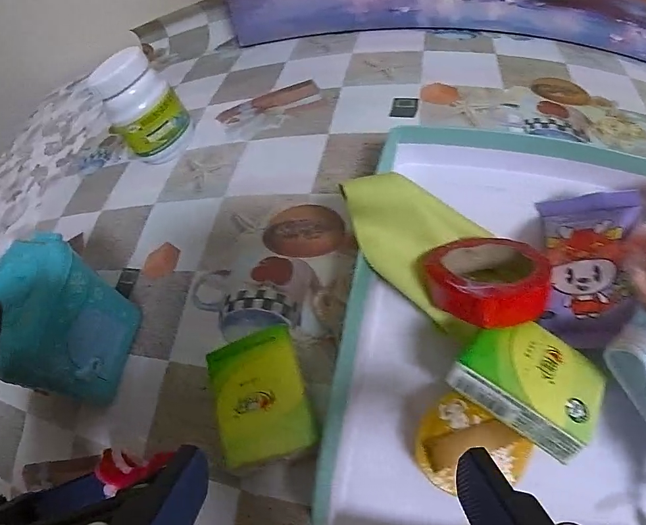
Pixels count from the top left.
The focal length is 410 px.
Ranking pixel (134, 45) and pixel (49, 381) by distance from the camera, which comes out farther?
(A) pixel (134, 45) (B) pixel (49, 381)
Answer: (A)
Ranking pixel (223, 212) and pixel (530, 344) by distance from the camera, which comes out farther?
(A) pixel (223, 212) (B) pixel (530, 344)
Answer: (A)
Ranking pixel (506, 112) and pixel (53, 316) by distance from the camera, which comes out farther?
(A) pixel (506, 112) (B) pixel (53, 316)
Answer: (A)
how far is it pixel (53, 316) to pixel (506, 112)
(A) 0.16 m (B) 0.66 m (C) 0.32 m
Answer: (C)
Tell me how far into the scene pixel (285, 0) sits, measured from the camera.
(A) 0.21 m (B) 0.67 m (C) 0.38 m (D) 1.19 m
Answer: (C)
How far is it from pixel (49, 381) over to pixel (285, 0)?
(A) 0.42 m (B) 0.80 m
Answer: (A)
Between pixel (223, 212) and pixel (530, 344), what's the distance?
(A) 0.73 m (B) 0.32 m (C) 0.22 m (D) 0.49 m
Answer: (C)
